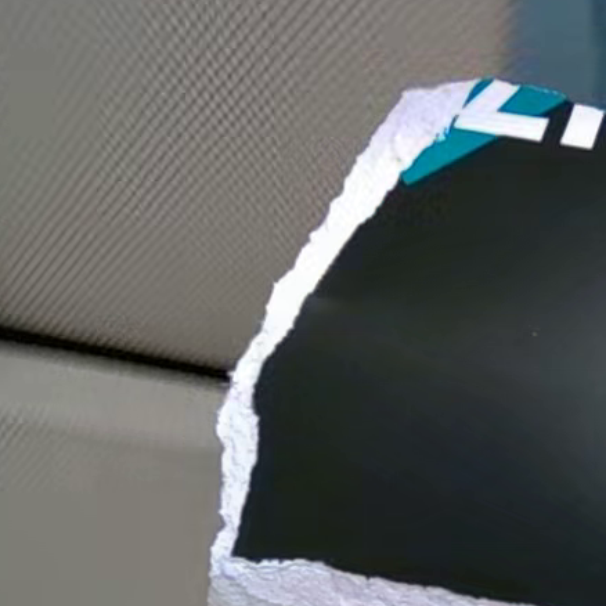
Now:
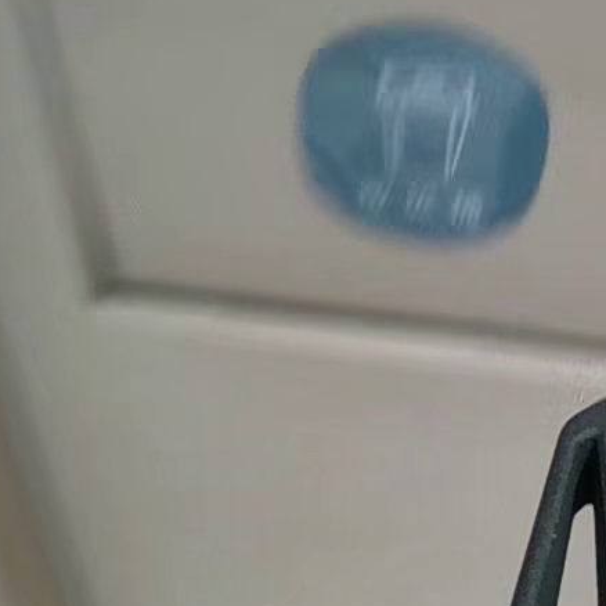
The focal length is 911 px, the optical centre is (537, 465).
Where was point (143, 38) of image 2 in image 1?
out of view
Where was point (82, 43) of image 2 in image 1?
out of view
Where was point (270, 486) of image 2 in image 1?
out of view
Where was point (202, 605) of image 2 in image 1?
out of view
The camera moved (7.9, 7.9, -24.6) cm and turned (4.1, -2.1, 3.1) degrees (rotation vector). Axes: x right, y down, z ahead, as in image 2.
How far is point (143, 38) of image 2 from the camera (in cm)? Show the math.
In image 1: out of view, so can't triangulate
Depth ≈ 33.6 cm
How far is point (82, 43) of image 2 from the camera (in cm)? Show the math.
In image 1: out of view, so can't triangulate
Depth ≈ 33.7 cm
